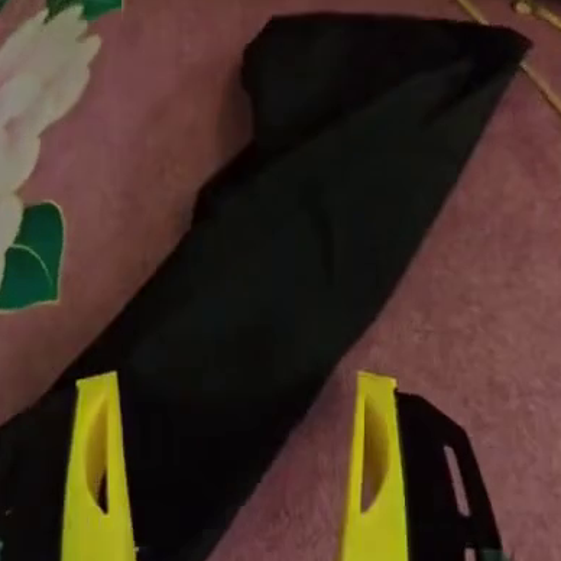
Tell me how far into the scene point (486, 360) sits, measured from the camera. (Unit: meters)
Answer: 0.225
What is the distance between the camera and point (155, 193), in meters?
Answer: 0.349
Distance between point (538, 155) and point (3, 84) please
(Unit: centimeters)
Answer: 78.3
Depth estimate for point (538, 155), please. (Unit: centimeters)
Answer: 24.9
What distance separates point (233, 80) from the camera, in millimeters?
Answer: 370
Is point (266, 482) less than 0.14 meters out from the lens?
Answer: Nope
